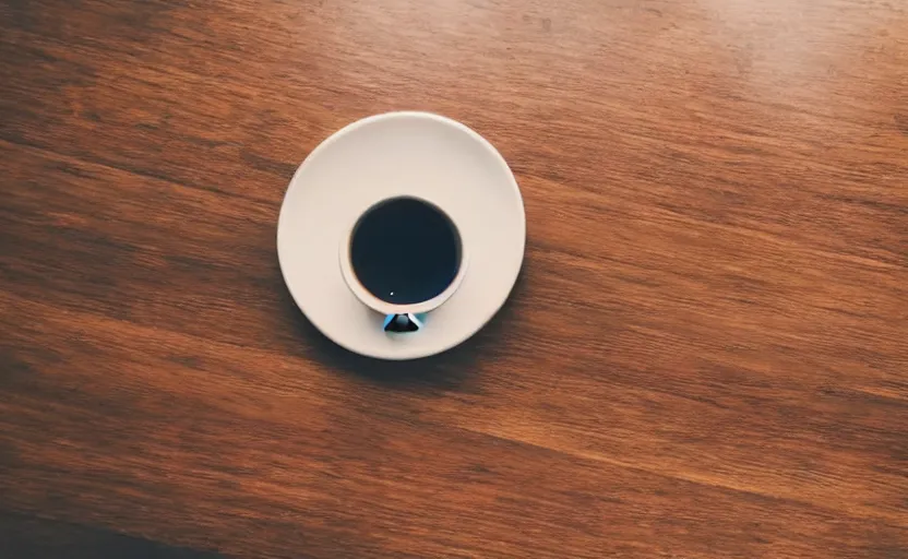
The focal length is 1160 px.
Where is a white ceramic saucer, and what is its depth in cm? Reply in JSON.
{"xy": [384, 176], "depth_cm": 69.8}
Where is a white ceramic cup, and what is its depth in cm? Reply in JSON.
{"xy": [382, 305], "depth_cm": 67.2}
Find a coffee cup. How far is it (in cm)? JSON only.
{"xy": [403, 260], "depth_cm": 68.7}
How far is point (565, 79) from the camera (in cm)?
72.1
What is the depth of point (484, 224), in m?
0.696
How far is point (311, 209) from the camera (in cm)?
69.7
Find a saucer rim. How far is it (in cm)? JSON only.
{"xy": [415, 348], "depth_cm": 69.5}
